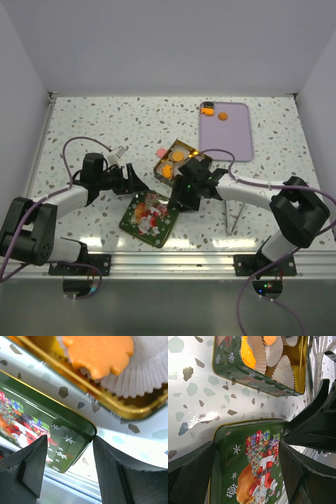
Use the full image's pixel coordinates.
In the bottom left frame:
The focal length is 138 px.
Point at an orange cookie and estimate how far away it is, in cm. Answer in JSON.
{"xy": [100, 352], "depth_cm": 8.0}
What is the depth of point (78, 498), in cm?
33.5
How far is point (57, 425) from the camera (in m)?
0.139
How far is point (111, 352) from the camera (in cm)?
8.0
